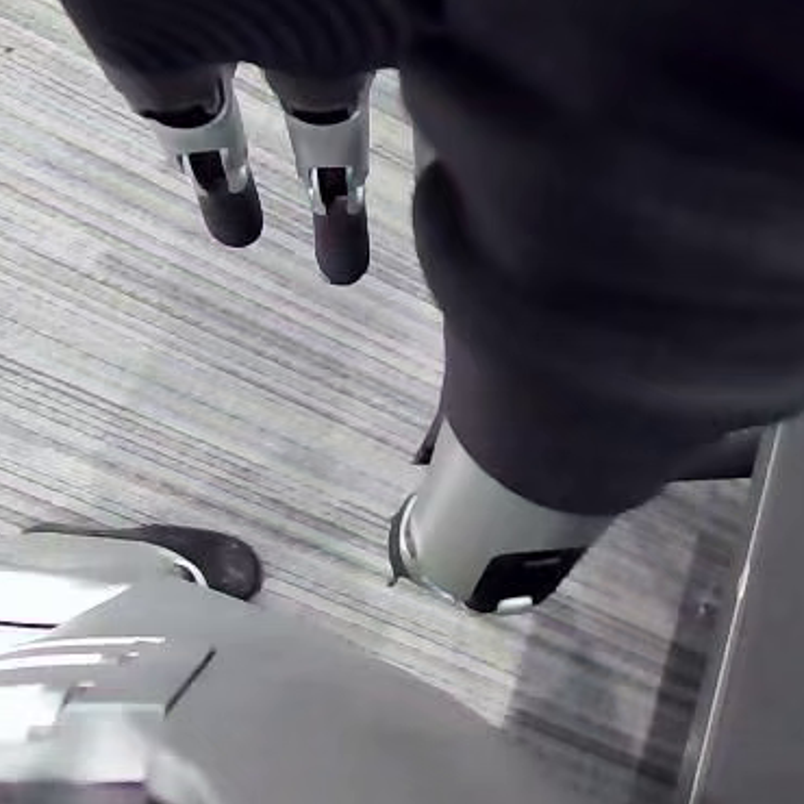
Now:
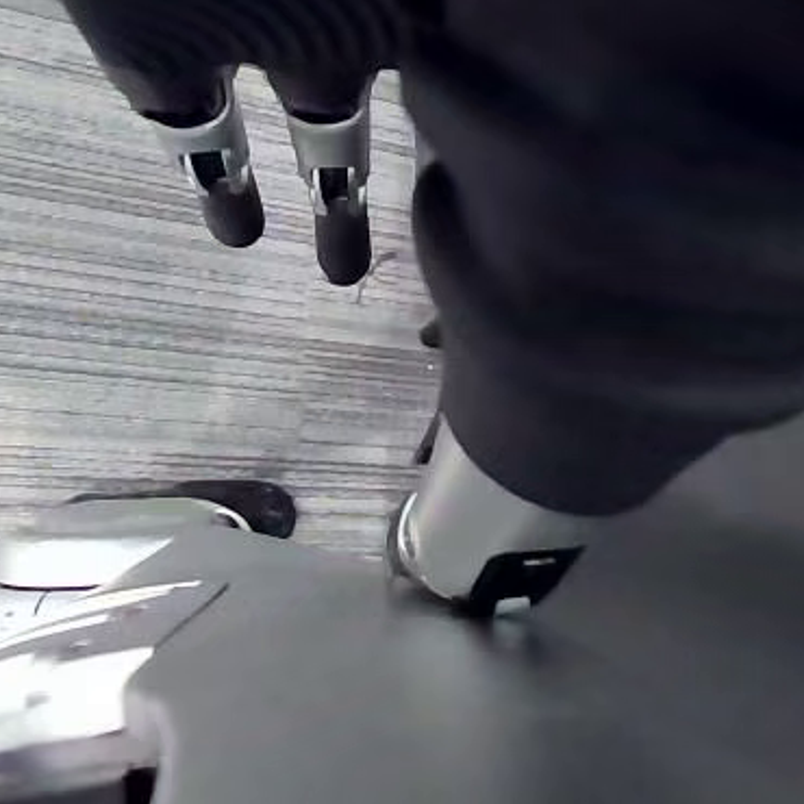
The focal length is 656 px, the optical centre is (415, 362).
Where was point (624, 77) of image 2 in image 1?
on the gripper
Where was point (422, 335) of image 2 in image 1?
hidden
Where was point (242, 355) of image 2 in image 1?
hidden
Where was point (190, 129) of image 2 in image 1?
on the gripper
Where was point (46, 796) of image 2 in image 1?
on the gripper
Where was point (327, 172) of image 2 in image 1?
on the gripper
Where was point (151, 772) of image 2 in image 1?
on the gripper
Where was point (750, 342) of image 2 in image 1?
on the gripper
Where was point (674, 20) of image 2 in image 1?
on the gripper
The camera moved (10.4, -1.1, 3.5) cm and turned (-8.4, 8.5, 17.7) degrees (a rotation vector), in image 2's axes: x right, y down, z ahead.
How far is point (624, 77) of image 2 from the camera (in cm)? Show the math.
Match in image 1: it moves with the camera, so can't triangulate
Estimated depth ≈ 5.0 cm
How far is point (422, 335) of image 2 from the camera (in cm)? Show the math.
Match in image 1: hidden, so can't triangulate
Estimated depth ≈ 67.2 cm
